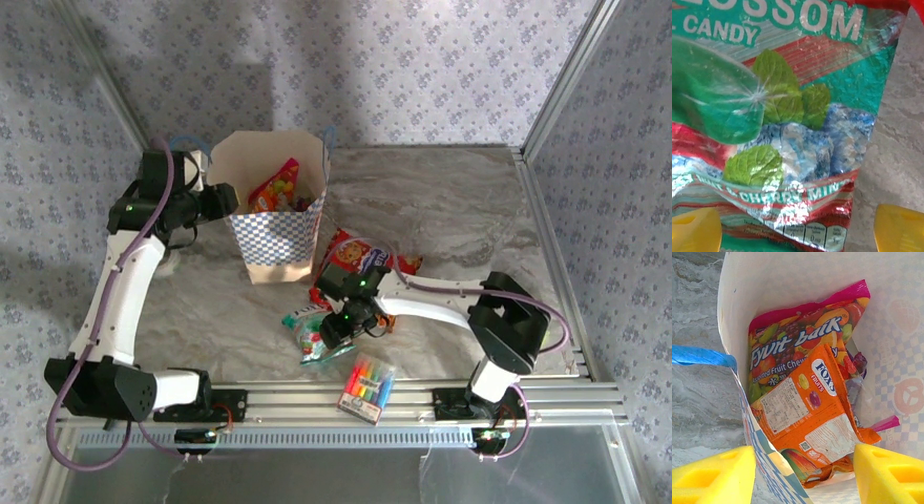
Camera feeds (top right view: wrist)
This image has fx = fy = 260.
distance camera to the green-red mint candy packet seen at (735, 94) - 7.5 cm
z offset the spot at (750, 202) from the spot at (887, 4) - 2.1 cm
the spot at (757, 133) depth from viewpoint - 7.9 cm
